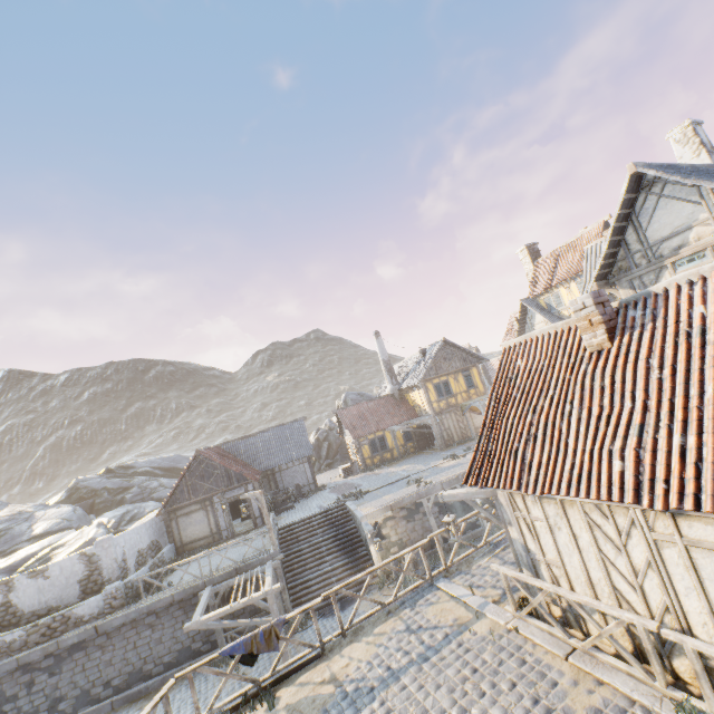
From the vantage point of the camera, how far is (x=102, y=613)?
52.4 ft

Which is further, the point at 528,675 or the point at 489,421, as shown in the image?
the point at 489,421

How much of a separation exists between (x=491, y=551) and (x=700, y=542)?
7383mm

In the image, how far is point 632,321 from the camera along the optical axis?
7109mm

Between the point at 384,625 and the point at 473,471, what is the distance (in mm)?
4707

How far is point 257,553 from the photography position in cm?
1756

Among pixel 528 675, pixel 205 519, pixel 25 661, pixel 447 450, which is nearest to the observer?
pixel 528 675

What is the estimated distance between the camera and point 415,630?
869cm

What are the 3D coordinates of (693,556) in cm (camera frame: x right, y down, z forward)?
(465, 275, 494)

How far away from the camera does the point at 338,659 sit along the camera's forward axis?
8.52 m

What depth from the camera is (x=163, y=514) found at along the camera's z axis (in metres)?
22.2

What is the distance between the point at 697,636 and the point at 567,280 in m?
26.6

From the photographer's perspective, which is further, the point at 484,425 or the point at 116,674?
the point at 116,674

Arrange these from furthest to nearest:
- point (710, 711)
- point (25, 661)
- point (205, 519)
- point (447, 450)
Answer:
point (447, 450) → point (205, 519) → point (25, 661) → point (710, 711)

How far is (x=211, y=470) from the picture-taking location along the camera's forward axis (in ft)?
75.7

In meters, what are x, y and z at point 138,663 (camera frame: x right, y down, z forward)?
(-9.50, 13.34, 15.55)

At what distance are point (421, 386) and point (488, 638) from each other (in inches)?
921

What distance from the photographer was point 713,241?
1013 cm

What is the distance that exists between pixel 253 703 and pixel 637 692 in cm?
739

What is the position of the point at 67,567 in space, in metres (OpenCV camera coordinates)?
(-13.62, 9.89, 16.80)

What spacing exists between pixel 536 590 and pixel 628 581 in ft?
7.78

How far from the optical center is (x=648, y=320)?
6793 millimetres

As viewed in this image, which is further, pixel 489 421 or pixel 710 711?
pixel 489 421
